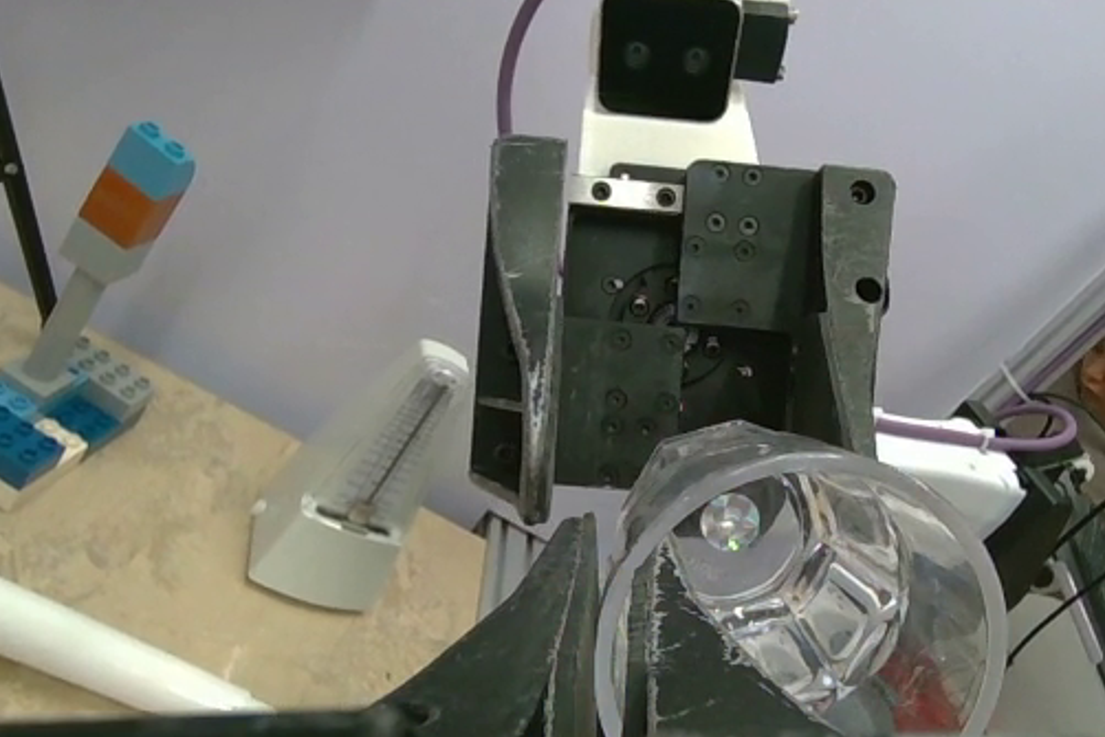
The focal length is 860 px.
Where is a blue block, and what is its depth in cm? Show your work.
Position in the image: (150, 161)
Edge pixels: (135, 186), (171, 140)
Size in the image = sqrt((171 - 135)^2 + (186 - 140)^2) = 58 px
True size ≈ 3.4 cm
Distance = focal length * true size / size in the image = 860 * 3.4 / 58 = 50.4 cm
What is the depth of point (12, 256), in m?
0.659
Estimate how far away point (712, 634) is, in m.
0.095
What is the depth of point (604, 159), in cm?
27.2
